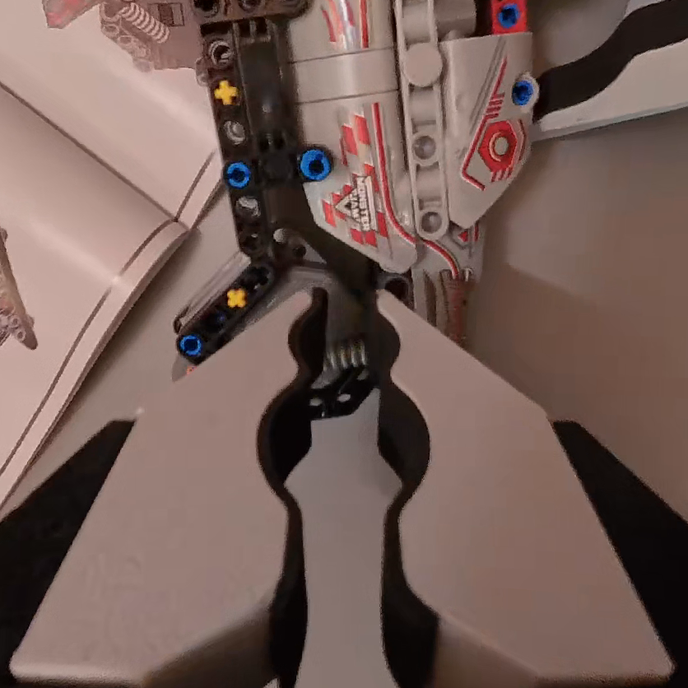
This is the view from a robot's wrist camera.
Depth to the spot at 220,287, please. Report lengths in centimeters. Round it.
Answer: 17
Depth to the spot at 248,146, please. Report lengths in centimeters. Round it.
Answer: 14
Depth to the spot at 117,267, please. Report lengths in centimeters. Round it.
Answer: 19
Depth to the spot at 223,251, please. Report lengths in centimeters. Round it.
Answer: 21
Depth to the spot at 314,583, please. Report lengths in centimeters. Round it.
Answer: 24
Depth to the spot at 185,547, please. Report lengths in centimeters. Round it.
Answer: 8
